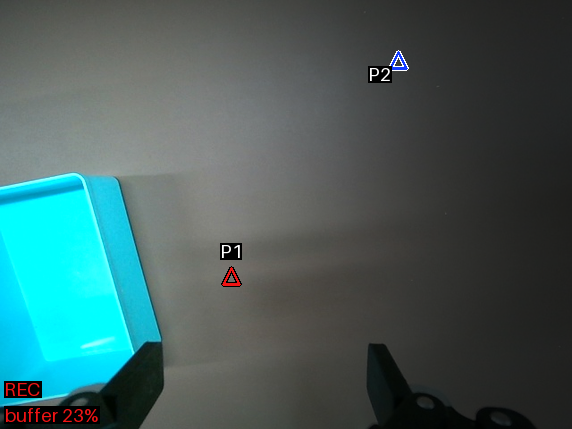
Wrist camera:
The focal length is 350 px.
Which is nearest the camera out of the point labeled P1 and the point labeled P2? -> point labeled P2
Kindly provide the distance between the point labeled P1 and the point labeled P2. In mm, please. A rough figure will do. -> 386
